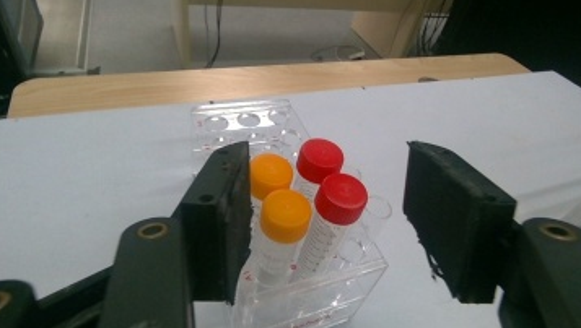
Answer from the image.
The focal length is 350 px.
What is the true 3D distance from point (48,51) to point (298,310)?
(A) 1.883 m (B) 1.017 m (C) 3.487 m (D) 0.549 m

A

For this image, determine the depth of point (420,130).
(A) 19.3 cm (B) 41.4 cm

B

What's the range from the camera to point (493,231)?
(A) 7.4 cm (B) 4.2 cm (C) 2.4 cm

A

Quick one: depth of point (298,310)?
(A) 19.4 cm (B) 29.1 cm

A

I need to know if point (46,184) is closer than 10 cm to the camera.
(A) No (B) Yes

A

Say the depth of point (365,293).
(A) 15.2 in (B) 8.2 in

B

